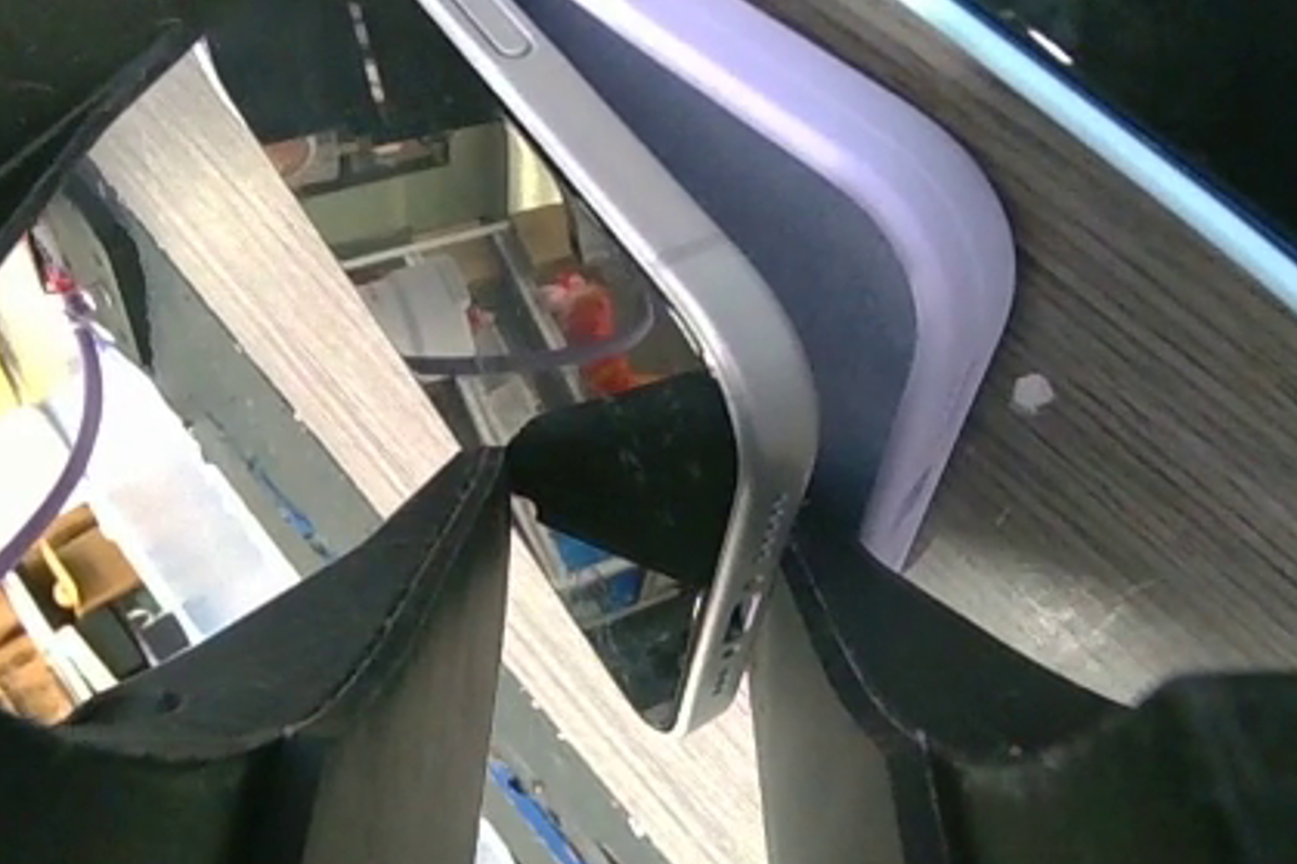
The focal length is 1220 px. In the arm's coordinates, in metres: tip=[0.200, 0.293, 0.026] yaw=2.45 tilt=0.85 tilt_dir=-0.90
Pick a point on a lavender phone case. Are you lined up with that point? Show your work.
Lavender phone case: pixel (865, 215)
Going straight down, the gripper lands at: (622, 485)
Gap right in the image ≈ 0.029 m
Gap up in the image ≈ 0.055 m
Image right, in the arm's axes = (cos(yaw), sin(yaw)) = (cos(2.45), sin(2.45)) = (-0.770, 0.638)
Image up, in the arm's axes = (-sin(yaw), cos(yaw)) = (-0.638, -0.770)
Move = gap right · image right + gap up · image up = 0.029 · (-0.770, 0.638) + 0.055 · (-0.638, -0.770) = (-0.057, -0.024) m
Target = tip + move = (0.200, 0.293) + (-0.057, -0.024) = (0.143, 0.269) m
Length of the move = √((-0.057)² + (-0.024)²) = 0.062 m
Lined up (within 0.02 m)? 0.062 ≥ 0.02, so no
